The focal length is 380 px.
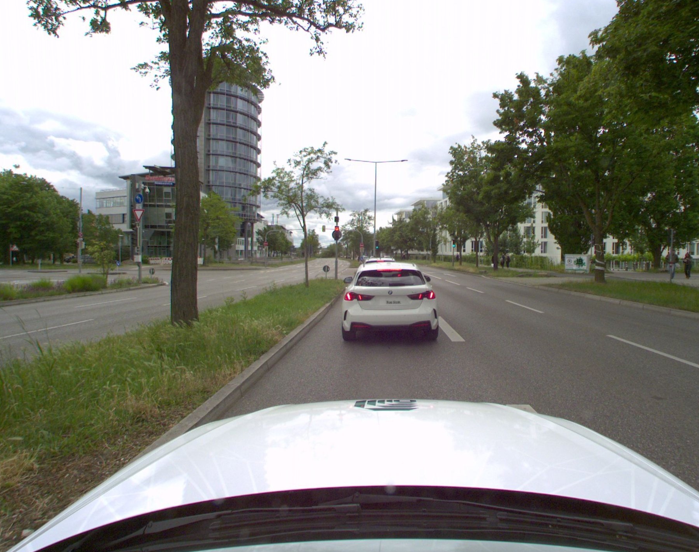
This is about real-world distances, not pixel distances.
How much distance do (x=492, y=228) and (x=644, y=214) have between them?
11.7 m

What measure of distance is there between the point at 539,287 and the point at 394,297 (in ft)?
43.3

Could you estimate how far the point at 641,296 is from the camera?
11020mm

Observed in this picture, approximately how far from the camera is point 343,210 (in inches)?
646

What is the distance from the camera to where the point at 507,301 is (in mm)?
12409

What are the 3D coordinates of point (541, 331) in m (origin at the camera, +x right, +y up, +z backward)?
(3.89, -1.11, -7.39)

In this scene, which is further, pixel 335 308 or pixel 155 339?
pixel 335 308

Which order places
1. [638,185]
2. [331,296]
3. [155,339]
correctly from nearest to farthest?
[155,339] < [331,296] < [638,185]

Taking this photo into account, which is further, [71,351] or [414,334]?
[414,334]

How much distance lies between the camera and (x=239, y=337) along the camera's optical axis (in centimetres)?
651

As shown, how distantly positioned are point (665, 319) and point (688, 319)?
47 centimetres

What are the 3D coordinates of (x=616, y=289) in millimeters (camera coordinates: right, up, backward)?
(9711, -485, -12962)

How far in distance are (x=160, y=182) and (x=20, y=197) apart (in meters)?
19.2

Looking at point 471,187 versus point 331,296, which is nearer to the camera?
point 331,296

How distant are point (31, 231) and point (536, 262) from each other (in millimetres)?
59508

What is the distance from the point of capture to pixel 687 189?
84.8ft

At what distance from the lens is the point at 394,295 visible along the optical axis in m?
6.68

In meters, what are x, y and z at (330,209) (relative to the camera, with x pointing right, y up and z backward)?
(-0.75, 2.89, -16.54)

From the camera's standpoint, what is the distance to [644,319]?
27.8ft

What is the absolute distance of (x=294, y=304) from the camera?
10825mm

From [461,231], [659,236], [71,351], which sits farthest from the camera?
[461,231]

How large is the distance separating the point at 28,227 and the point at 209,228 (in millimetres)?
21790

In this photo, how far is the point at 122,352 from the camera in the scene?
4.73m
